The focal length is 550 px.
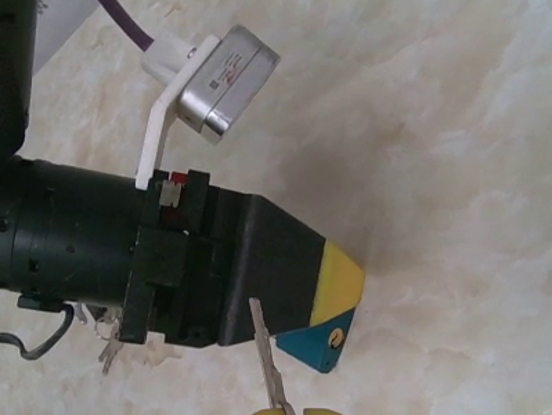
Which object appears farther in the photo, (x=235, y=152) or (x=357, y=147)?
(x=235, y=152)

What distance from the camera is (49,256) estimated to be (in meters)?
0.21

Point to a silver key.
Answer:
[266,345]

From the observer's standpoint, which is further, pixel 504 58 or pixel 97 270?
pixel 504 58

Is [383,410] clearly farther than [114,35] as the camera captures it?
No

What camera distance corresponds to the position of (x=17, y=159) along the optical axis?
217 millimetres

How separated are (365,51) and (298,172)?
0.08 m

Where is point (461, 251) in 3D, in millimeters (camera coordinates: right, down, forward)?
(84, 20, 243)

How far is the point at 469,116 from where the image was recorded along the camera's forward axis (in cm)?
26.0

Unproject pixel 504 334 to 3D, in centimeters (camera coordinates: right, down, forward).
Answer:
(9.4, 5.2, 21.9)

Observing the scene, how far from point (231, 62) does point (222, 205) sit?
61 mm

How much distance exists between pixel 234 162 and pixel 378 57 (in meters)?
0.12

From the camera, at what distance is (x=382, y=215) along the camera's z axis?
0.918 ft

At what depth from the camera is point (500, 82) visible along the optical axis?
25.3cm

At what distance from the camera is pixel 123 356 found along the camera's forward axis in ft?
1.37

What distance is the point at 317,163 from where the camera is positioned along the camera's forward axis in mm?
324

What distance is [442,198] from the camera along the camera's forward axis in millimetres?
257

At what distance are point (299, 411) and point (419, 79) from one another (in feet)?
0.61
